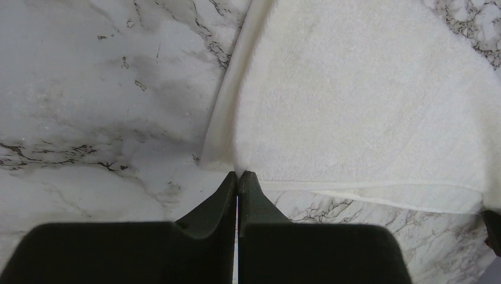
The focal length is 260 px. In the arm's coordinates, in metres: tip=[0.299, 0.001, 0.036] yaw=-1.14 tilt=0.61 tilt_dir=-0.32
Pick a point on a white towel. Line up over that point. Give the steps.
White towel: pixel (355, 115)
Where the gripper would land: (225, 159)
Gap right in the image ≈ 0.106 m
Gap up in the image ≈ 0.016 m
Image right, in the arm's axes = (cos(yaw), sin(yaw)) = (cos(-1.14), sin(-1.14)) = (0.418, -0.909)
Image up, in the arm's axes = (-sin(yaw), cos(yaw)) = (0.909, 0.418)
Move = gap right × image right + gap up × image up = 0.106 × (0.418, -0.909) + 0.016 × (0.909, 0.418) = (0.059, -0.090) m
Target = tip + move = (0.299, 0.001) + (0.059, -0.090) = (0.358, -0.089) m
Length of the move = √(0.059² + (-0.090)²) = 0.108 m
Lined up already (within 0.02 m)? 0.108 ≥ 0.02, so no
